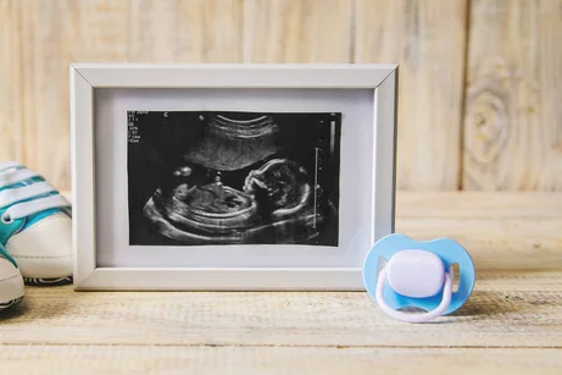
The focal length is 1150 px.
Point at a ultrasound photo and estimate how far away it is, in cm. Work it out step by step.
Position in the image: (233, 178)
Edges: (128, 178), (338, 178)
Apparent size = 338 - 128 = 210 px
Real size ≈ 9.2 cm
Distance = focal length * real size / apparent size = 1150 * 9.2 / 210 = 50.4 cm
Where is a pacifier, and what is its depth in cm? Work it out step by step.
Position in the image: (418, 276)
Edges: (363, 273), (474, 280)
Apparent size = sqrt((474 - 363)^2 + (280 - 273)^2) = 111 px
Real size ≈ 4.5 cm
Distance = focal length * real size / apparent size = 1150 * 4.5 / 111 = 46.6 cm
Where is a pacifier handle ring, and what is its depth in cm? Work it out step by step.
Position in the image: (415, 316)
Edges: (377, 301), (449, 303)
Apparent size = sqrt((449 - 377)^2 + (303 - 301)^2) = 72 px
Real size ≈ 2.8 cm
Distance = focal length * real size / apparent size = 1150 * 2.8 / 72 = 44.7 cm
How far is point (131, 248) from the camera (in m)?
0.508
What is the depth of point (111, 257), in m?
0.509
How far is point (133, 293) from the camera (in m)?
0.505
